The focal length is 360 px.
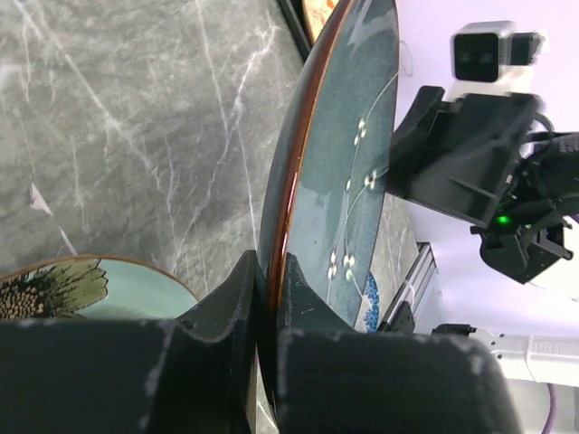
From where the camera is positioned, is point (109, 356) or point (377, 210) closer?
point (109, 356)

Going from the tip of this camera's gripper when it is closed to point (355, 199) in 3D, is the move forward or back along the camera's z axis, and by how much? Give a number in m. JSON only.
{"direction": "forward", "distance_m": 0.094}

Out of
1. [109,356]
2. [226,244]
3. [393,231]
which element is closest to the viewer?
[109,356]

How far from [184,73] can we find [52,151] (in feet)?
0.505

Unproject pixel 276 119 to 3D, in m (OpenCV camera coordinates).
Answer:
(-0.015, -0.130, 0.462)

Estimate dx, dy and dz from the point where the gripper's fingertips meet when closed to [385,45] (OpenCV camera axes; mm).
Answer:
(58, -111, 40)

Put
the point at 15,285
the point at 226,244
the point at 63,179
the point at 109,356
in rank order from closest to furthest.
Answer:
the point at 109,356 → the point at 15,285 → the point at 63,179 → the point at 226,244

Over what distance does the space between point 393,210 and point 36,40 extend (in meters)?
0.615

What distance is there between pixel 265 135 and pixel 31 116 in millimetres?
248

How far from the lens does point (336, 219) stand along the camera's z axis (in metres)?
0.223

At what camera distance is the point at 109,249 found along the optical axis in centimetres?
29.4

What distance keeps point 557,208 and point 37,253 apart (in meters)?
0.434

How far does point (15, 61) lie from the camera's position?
25.3cm

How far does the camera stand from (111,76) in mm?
305

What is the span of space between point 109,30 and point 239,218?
0.216 m

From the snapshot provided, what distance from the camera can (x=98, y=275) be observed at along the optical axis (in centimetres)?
22.8

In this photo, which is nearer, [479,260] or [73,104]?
[73,104]

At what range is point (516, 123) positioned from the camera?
0.248 meters

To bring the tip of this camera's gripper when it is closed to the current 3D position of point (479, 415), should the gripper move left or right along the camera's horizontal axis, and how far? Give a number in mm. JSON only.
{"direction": "right", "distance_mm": 22}

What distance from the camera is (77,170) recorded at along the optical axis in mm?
279

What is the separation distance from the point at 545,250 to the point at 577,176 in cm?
8.4

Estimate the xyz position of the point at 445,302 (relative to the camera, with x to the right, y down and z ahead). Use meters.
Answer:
(0.402, 0.213, 0.900)

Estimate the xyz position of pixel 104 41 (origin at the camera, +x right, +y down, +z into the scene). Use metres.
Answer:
(-0.158, -0.153, 0.301)

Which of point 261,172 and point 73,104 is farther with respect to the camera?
point 261,172

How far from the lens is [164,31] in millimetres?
346

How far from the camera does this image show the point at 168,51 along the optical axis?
0.349m

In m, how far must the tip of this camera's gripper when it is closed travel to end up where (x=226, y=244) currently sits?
0.247
